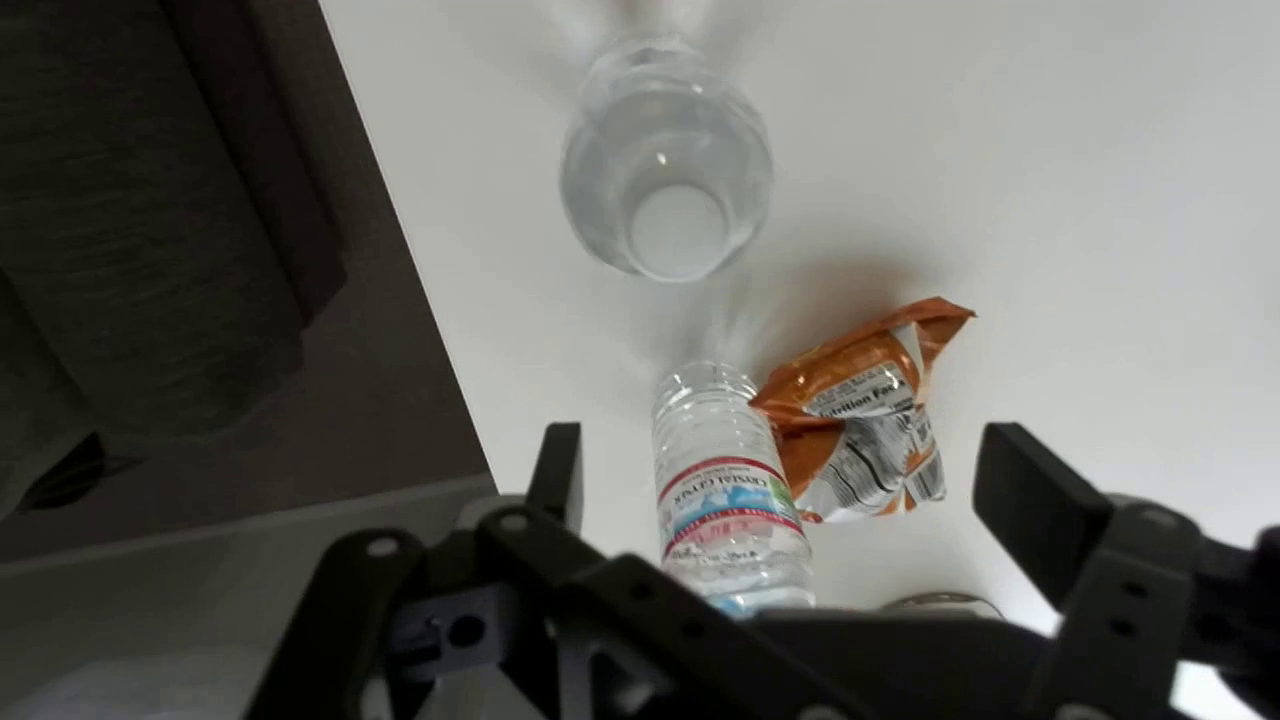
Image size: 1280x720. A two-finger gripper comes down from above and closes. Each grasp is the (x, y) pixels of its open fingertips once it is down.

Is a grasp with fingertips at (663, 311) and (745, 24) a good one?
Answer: Yes

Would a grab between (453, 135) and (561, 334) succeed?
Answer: No

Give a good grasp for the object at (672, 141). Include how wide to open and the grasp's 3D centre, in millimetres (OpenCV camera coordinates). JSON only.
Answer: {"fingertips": [[513, 223], [817, 184]], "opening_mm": 81, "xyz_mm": [5, -43, 194]}

